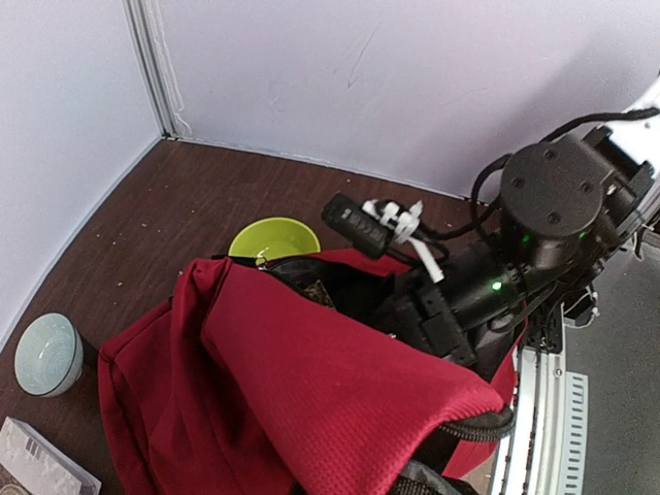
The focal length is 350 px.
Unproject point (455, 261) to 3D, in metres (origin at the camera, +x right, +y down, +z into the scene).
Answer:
(0.081, 0.002, 0.233)

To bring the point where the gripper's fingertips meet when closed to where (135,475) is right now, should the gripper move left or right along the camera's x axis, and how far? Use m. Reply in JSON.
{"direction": "left", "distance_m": 0.179}

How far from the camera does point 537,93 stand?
42.7 centimetres

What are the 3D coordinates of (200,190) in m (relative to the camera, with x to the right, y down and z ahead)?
(-0.236, -0.116, 0.553)

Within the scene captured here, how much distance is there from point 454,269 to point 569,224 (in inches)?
3.64

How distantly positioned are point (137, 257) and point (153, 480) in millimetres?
338

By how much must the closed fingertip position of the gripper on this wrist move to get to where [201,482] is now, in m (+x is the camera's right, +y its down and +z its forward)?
(-0.108, 0.122, 0.125)

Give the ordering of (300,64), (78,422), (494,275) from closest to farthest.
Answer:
(494,275)
(78,422)
(300,64)

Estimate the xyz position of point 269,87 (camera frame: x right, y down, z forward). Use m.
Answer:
(-0.125, -0.309, 0.568)

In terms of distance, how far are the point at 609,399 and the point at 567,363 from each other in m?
0.089

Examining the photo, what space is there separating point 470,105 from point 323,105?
252mm

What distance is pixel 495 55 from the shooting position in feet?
1.336

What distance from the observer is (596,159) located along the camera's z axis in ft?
0.479

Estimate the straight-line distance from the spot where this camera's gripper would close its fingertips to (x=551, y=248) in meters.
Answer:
0.138

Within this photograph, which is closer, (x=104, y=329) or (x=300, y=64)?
(x=104, y=329)

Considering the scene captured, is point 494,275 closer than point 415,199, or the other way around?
point 494,275

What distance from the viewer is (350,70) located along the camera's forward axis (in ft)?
1.652

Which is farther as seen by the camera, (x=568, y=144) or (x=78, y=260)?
(x=78, y=260)

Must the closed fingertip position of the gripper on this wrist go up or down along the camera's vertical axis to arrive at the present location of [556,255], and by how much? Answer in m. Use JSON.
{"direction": "up", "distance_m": 0.054}

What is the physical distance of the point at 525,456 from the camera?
318 millimetres

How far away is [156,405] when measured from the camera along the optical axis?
27.3cm

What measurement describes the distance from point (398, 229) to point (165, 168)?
536 mm

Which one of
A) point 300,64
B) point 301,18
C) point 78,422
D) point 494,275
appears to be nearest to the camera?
point 494,275

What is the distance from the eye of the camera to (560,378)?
0.371m

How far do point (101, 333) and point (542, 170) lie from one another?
51.4 centimetres

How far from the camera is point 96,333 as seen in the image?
0.391m

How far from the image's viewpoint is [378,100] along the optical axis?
53.1 cm
